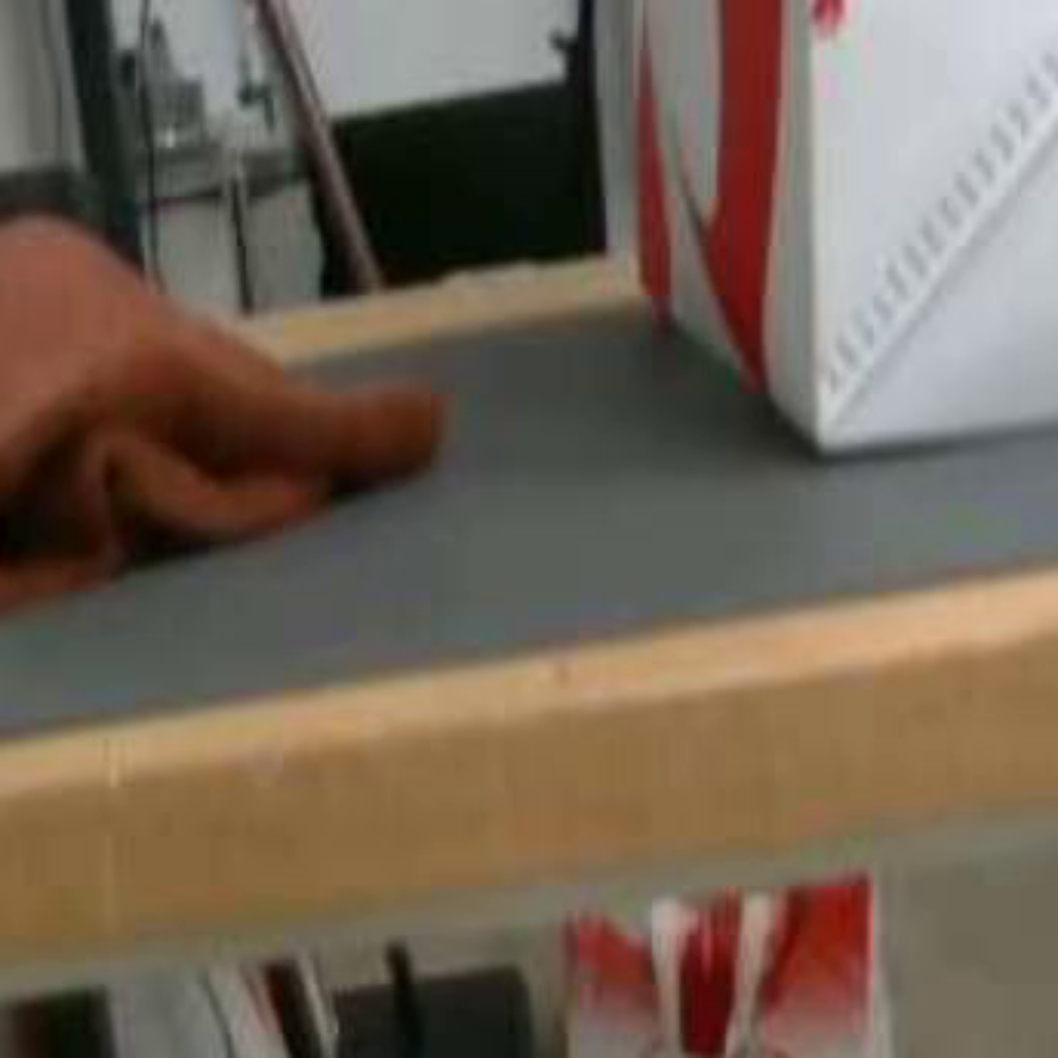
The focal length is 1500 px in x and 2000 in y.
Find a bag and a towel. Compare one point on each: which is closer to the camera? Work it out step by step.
Bag: at (724, 1016), depth: about 141.1 cm
Towel: at (96, 432), depth: about 35.7 cm
Depths: 35.7 < 141.1
Closer: towel
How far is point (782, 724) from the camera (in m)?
0.260
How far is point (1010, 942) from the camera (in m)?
1.699
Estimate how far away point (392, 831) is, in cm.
26.5
